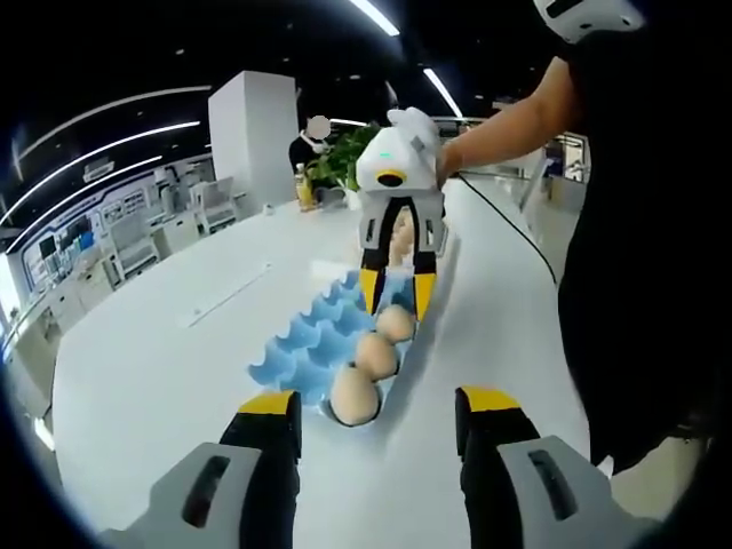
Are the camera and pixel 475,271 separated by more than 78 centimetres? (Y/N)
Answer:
N
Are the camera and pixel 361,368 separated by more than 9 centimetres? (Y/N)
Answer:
Y
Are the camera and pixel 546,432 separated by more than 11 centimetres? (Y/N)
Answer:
Y
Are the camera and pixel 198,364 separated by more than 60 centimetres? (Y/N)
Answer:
N
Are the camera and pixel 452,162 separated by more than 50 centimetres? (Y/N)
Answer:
N
